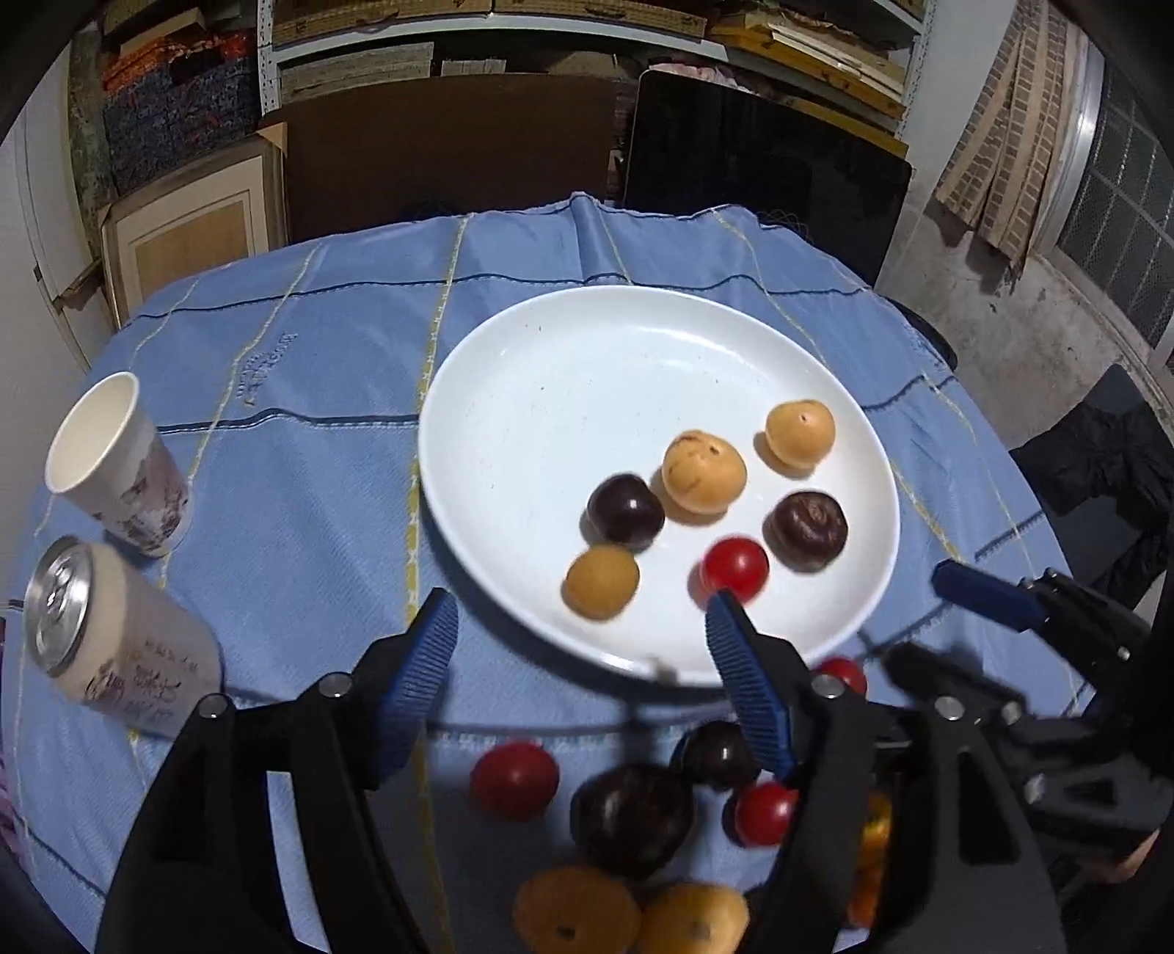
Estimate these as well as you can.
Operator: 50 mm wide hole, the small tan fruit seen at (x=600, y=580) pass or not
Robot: Yes
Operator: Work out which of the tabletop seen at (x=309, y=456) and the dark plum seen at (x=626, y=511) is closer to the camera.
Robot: dark plum
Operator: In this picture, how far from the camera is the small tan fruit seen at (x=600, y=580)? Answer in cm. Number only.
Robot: 16.7
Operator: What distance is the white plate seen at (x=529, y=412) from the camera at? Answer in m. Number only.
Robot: 0.248
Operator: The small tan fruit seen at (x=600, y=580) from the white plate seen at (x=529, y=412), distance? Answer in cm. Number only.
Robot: 11.7
